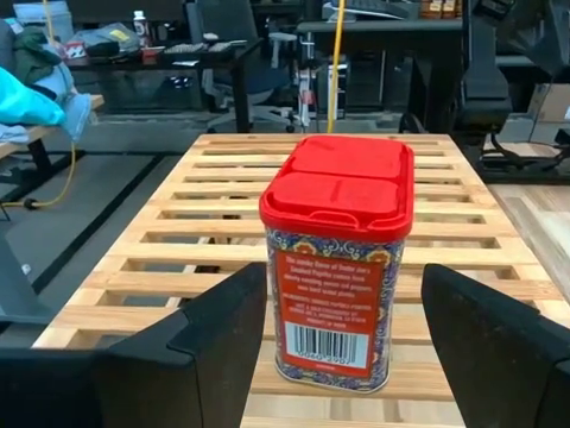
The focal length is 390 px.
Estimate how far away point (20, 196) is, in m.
2.25
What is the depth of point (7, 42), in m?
1.00
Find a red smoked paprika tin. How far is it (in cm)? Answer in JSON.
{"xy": [337, 196], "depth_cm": 12.1}
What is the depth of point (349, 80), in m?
3.31
